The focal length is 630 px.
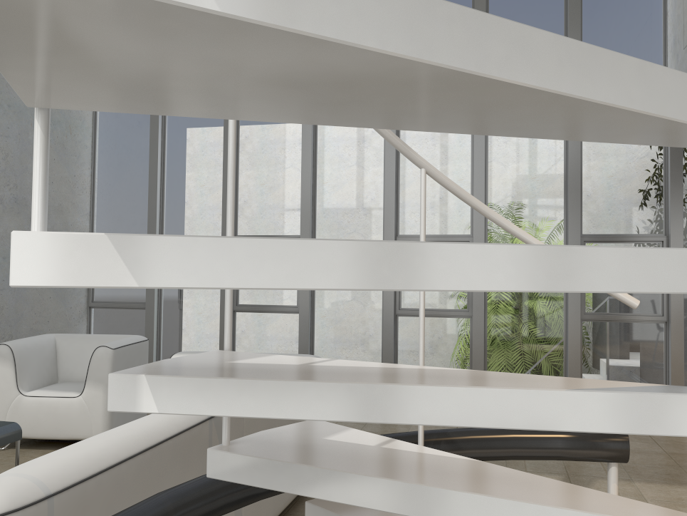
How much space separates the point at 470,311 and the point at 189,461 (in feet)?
15.6

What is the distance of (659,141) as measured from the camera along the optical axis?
2.72 ft

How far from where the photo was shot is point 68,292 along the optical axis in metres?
7.13

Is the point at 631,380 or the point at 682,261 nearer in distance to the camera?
the point at 682,261

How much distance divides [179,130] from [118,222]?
4.29 feet

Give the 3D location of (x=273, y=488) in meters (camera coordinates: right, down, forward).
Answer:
(-0.14, 0.45, 1.23)

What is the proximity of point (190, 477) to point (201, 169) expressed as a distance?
5603 mm

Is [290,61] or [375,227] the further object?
[375,227]

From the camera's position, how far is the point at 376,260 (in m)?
0.74

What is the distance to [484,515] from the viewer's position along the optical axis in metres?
1.04

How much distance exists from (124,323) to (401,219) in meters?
3.46

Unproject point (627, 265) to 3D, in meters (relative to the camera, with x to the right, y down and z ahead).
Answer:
(0.36, 0.01, 0.81)

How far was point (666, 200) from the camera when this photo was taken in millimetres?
6037

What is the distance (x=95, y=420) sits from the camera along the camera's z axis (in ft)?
13.5

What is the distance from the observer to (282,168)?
700 centimetres

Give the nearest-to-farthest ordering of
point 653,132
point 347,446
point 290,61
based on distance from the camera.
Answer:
point 290,61 → point 653,132 → point 347,446

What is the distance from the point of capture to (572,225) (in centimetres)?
615

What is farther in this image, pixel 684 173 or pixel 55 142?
pixel 55 142

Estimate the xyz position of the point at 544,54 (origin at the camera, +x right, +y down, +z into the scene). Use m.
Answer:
(0.20, -0.20, 0.62)

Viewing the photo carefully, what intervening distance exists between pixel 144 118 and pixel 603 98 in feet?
24.2

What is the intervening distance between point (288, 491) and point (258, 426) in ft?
4.61

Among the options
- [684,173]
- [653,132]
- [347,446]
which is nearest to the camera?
[653,132]

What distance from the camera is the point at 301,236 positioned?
6.79 m
